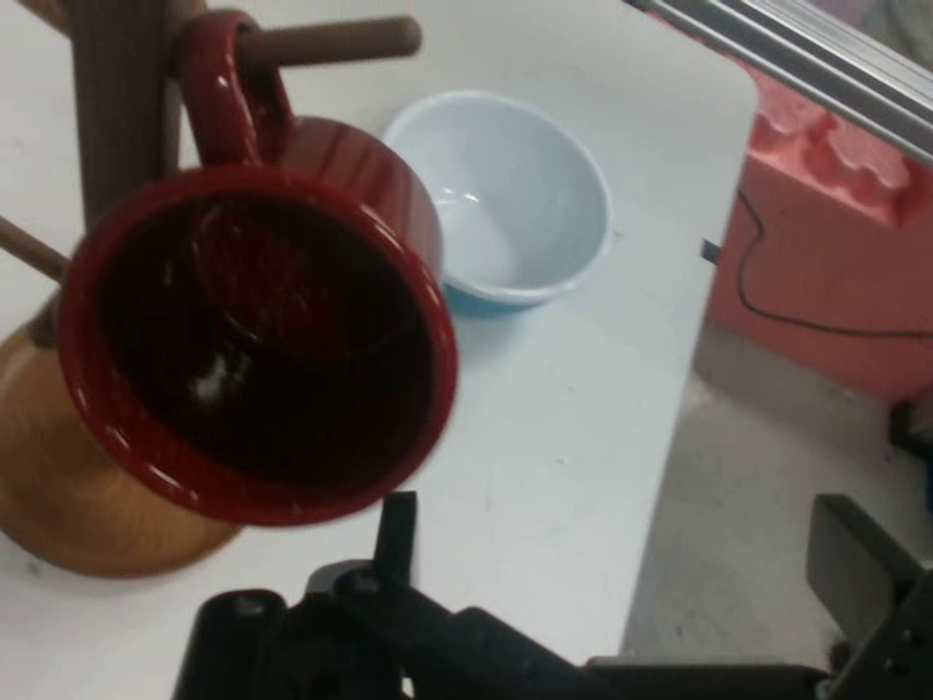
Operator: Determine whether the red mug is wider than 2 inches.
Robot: Yes
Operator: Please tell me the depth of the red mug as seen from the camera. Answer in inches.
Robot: Roughly 12.2 inches
